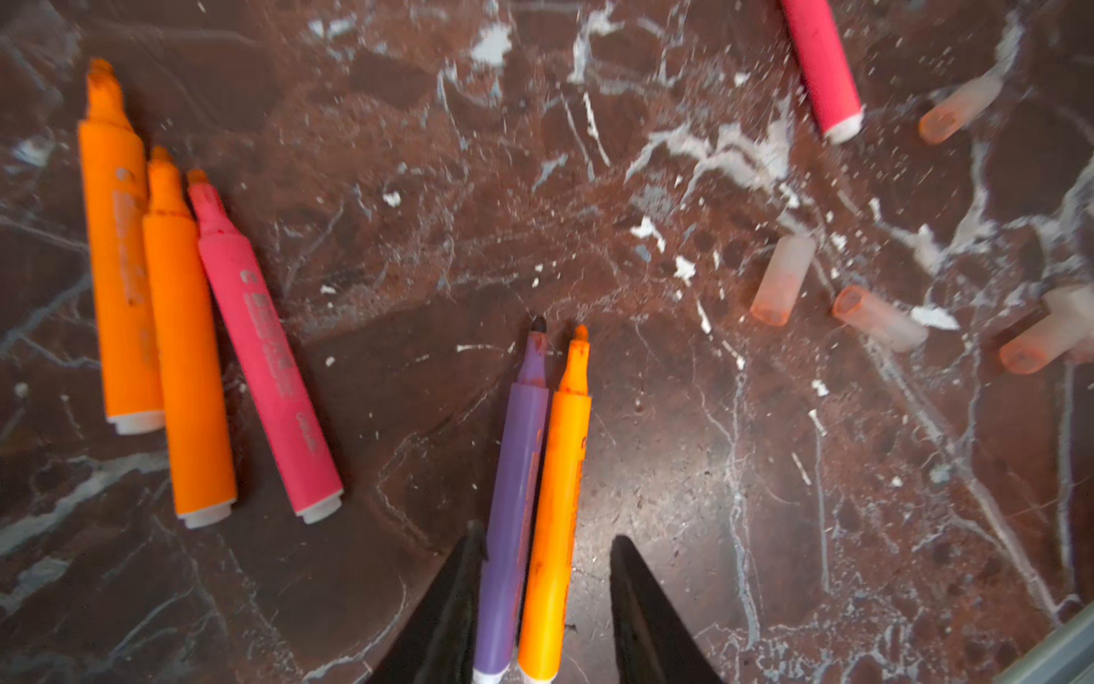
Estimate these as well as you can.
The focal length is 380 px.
**What's the 3D distance the orange pen at (x=111, y=148) to the purple pen at (x=526, y=416)?
[A] 0.316 m
[B] 0.166 m
[C] 0.087 m**
B

**How long would the pink pen at (x=298, y=445) be if I held it up to a ruler?
[A] 0.123 m
[B] 0.073 m
[C] 0.206 m**
A

**Distance of the pink pen at (x=298, y=445) from the lens?
[A] 0.029 m
[B] 0.014 m
[C] 0.129 m
[D] 0.061 m**
C

**At what distance from the camera does the purple pen at (x=526, y=416) appear?
[A] 0.070 m
[B] 0.016 m
[C] 0.034 m
[D] 0.143 m**
D

**Range to the orange pen at (x=111, y=148)?
[A] 0.257 m
[B] 0.066 m
[C] 0.130 m**
C

